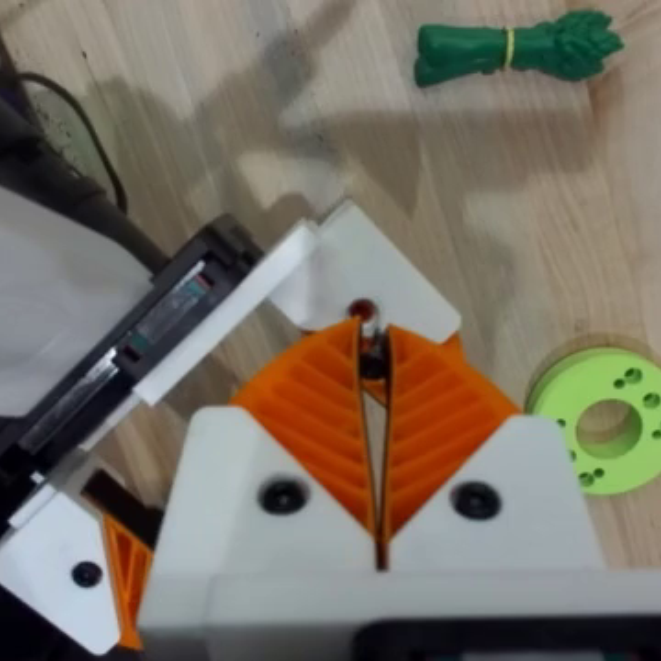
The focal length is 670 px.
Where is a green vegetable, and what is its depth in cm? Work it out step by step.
Location: (518, 46)
Edges: (418, 51), (624, 44)
Apparent size = sqrt((624 - 418)^2 + (51 - 44)^2) = 206 px
True size: about 9.9 cm
Depth = focal length * true size / apparent size = 670 * 9.9 / 206 = 32.2 cm
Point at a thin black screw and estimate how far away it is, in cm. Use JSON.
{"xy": [369, 344], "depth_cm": 18.6}
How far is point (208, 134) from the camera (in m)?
0.368
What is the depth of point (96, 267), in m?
0.174
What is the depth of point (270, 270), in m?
0.194
